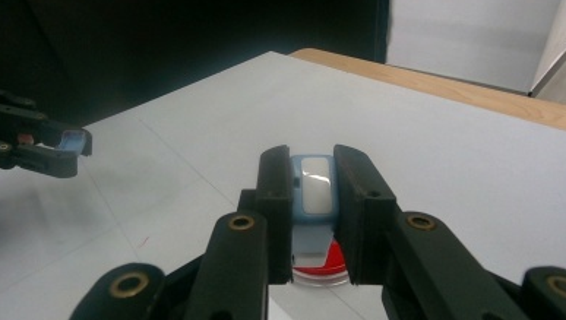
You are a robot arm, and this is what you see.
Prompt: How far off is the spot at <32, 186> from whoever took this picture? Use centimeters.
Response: It's 36.4 cm away.

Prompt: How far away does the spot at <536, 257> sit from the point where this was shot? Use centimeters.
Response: Depth: 22.0 cm.

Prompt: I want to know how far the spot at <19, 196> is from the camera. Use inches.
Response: 13.8 in.

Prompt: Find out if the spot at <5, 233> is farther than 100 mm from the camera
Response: yes

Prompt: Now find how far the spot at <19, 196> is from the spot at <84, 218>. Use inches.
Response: Close to 4.1 in.

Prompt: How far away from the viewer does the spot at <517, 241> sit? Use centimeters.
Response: 23.1 cm, roughly.

